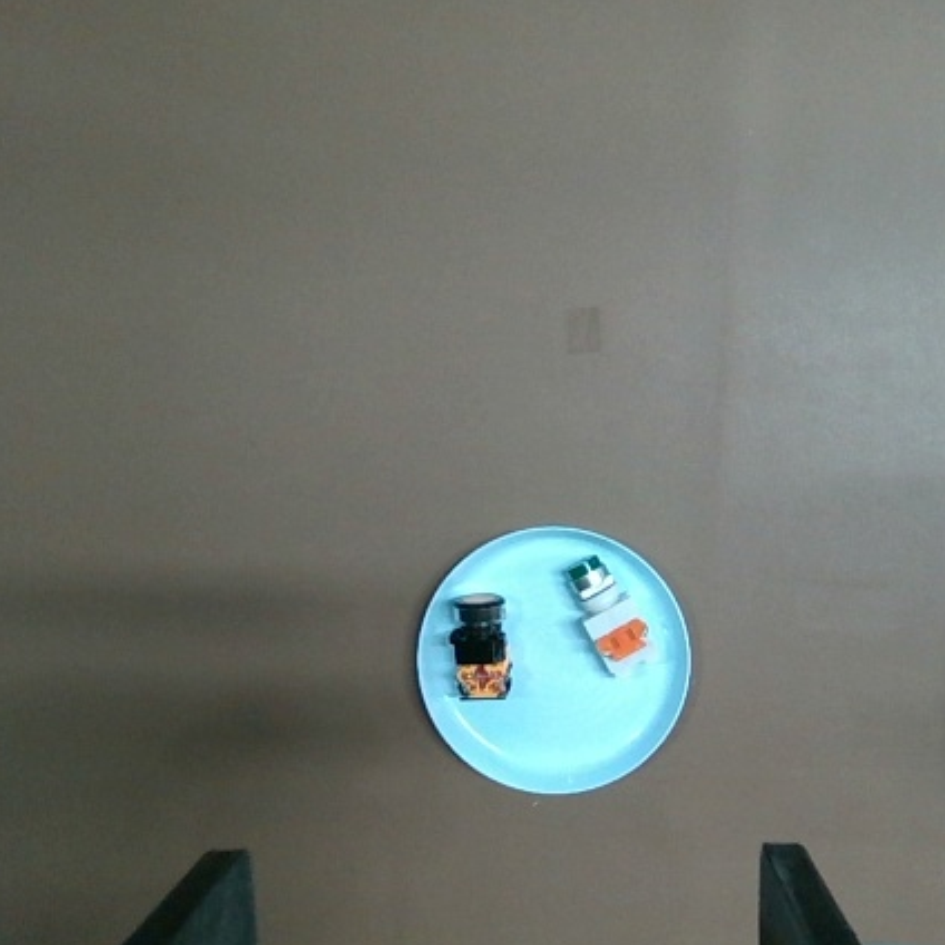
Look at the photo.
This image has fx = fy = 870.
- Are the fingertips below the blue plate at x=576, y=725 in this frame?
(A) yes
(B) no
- (A) yes
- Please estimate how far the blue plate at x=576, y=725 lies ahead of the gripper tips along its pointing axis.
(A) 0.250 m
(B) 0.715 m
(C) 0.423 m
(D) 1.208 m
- (C) 0.423 m
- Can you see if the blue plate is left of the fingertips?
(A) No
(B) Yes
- (A) No
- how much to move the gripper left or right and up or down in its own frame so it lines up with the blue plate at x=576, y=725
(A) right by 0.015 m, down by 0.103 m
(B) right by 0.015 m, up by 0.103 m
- (A) right by 0.015 m, down by 0.103 m
